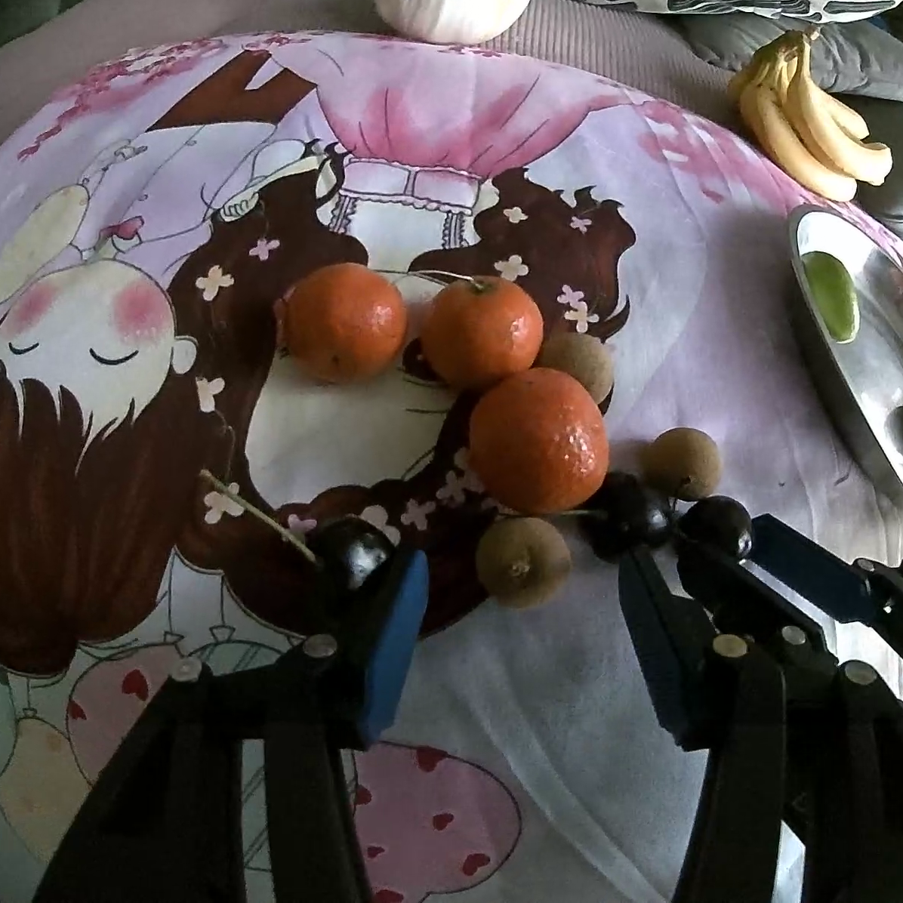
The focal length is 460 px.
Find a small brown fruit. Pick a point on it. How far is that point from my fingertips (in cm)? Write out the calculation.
Where the fingertips would meet: pixel (518, 561), depth ≈ 13.1 cm
Small brown fruit: pixel (522, 558), depth ≈ 11.9 cm
Ahead = object depth − fingertip depth = 11.9 − 13.1 = -1.2 cm
Right of the fingertips ≈ 0.1 cm
Down from the fingertips ≈ -0.4 cm
Distance = √(ahead² + right² + down²) = √((-1.2)² + 0.1² + (-0.4)²) = 1.3 cm
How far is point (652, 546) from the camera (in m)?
0.138
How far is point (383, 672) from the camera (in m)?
0.076
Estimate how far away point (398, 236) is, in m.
0.163
